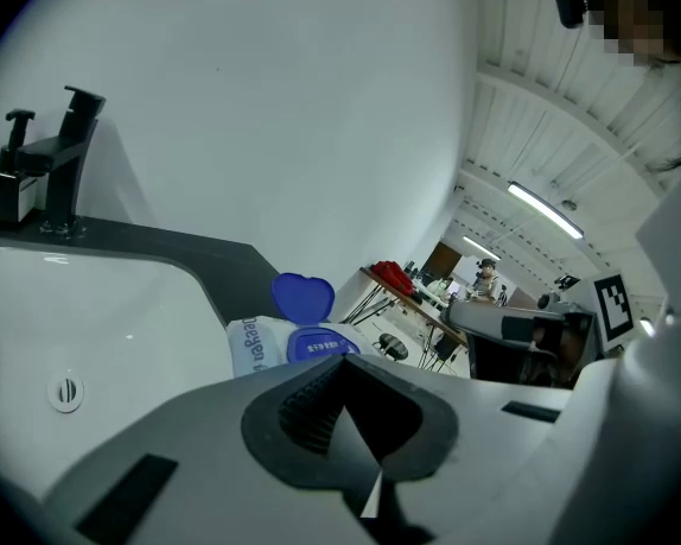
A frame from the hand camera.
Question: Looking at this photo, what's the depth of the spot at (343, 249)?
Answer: Approximately 89.3cm.

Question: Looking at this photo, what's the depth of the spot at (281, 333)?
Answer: Approximately 19.7cm.

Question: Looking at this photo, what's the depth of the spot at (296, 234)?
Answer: Approximately 56.6cm.

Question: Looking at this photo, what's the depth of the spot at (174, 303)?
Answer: Approximately 18.1cm.

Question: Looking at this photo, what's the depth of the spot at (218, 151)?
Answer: Approximately 25.2cm.

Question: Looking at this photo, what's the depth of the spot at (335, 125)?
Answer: Approximately 40.7cm.

